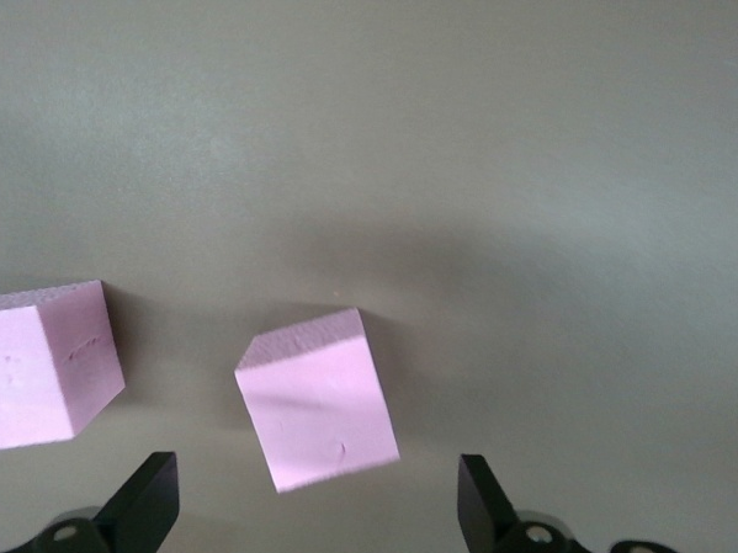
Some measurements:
In 3D, how far are the fingertips from the pink block @ x=36, y=370?

13.5 cm.

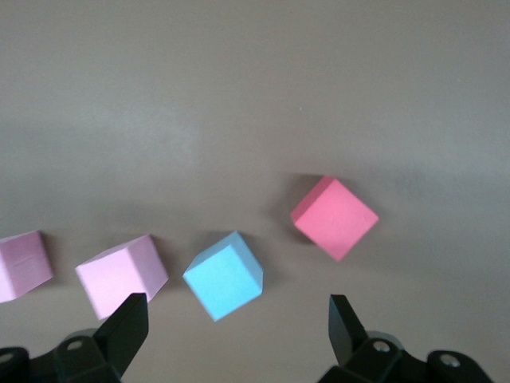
In 3D, how far are the fingertips from the pink block @ x=330, y=215?

16.6 cm.

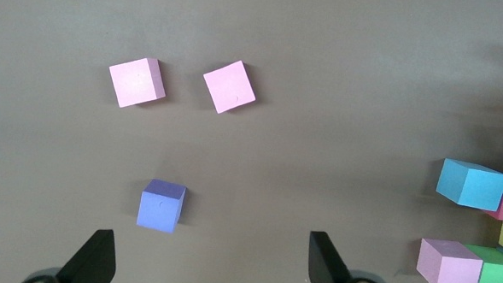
In 3D, how far are the fingertips from the light blue cube @ x=162, y=197?

37.6 cm.

